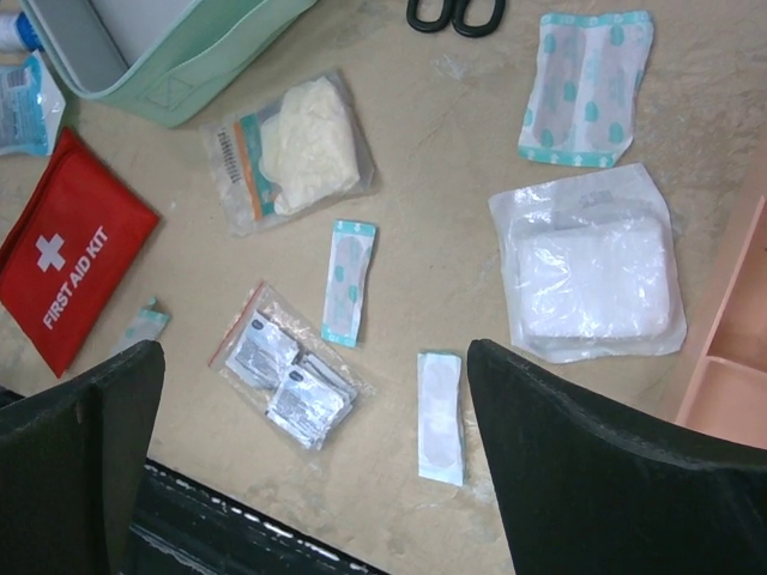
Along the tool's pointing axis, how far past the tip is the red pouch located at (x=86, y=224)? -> 25.0 centimetres or so.
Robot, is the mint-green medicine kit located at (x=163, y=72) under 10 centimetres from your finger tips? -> Nope
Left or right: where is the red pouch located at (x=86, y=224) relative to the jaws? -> I'd say left.
